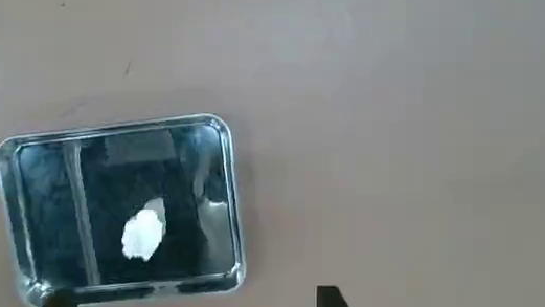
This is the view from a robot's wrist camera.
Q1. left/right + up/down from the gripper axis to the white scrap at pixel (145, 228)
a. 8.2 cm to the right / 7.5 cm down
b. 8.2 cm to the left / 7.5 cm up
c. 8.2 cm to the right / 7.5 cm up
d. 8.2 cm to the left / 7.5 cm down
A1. d

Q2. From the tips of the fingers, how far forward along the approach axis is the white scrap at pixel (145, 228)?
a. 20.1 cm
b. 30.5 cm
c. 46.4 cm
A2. b

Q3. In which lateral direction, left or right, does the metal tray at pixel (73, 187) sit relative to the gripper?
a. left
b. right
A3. a

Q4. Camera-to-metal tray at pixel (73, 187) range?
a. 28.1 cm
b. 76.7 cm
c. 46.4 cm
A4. c

